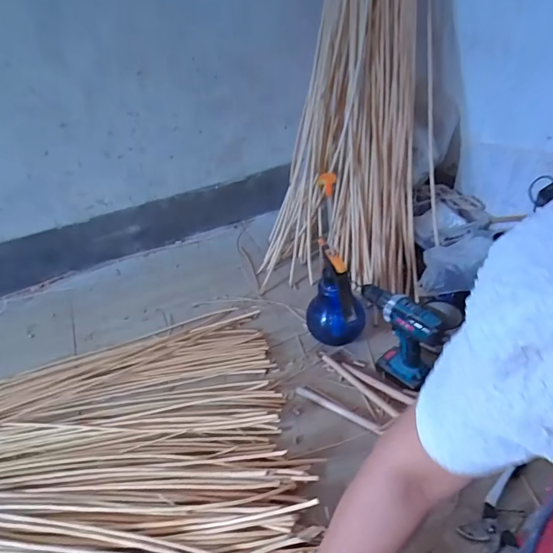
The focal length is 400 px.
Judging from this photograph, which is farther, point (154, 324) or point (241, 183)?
point (241, 183)

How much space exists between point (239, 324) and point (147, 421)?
32.1cm

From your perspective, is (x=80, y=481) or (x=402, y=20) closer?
(x=80, y=481)

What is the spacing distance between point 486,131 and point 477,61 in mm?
194

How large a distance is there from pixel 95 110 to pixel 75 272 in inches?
20.20

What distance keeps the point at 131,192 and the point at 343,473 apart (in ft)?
3.03

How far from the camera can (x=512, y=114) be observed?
40.69 inches

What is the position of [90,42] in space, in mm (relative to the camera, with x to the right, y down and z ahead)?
(-344, -432, 741)

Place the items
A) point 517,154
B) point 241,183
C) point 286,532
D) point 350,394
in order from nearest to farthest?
1. point 286,532
2. point 350,394
3. point 517,154
4. point 241,183

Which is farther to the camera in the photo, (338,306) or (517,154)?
(517,154)

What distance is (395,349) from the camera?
0.92 metres

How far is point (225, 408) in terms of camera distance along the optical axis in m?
0.85

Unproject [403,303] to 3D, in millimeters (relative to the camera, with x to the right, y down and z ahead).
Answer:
(252, 53, 795)

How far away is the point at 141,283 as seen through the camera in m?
1.19

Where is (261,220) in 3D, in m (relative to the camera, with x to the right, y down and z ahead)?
(-0.055, -0.200, 1.420)

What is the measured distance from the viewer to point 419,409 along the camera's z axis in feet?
1.16

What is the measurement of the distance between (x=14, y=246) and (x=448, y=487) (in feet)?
3.92

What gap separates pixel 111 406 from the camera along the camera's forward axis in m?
0.88

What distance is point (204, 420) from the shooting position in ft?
2.71

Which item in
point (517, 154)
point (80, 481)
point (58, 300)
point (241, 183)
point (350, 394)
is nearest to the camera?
point (80, 481)

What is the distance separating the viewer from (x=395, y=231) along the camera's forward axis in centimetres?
107.5

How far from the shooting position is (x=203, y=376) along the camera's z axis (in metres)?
0.93

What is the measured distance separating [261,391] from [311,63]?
911 millimetres
